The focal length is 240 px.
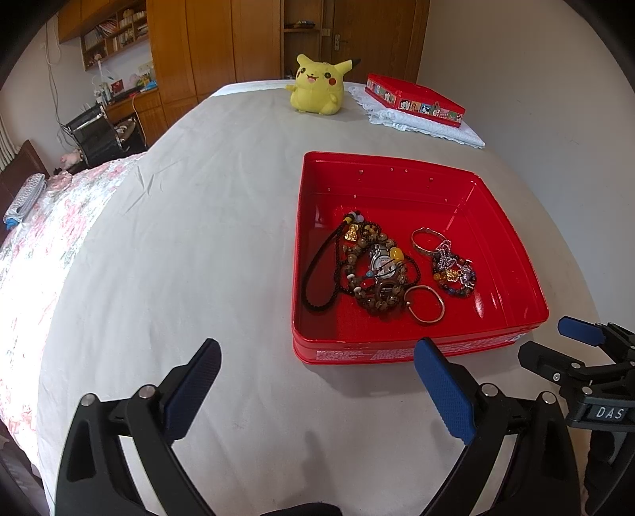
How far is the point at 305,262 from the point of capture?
25.8cm

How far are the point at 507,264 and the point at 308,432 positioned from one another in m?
0.280

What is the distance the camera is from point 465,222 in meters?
0.310

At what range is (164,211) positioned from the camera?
29.8 cm

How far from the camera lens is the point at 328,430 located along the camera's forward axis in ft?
0.547

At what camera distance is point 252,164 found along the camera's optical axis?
0.364 meters

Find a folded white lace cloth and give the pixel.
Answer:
(429, 125)

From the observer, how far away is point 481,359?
199 mm

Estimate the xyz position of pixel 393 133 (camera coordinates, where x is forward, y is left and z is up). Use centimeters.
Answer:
(47.4, -17.2, 31.2)

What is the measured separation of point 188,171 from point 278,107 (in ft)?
1.131

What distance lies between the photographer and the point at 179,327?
20.8 centimetres

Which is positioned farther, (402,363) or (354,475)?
(402,363)

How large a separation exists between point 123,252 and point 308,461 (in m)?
0.331

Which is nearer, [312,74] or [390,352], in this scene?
[390,352]

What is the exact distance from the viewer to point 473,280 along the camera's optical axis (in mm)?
249

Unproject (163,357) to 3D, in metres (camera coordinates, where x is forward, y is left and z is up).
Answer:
(0.189, 0.149, -0.084)

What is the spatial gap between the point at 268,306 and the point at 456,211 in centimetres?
30.4

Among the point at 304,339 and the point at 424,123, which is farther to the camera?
the point at 424,123
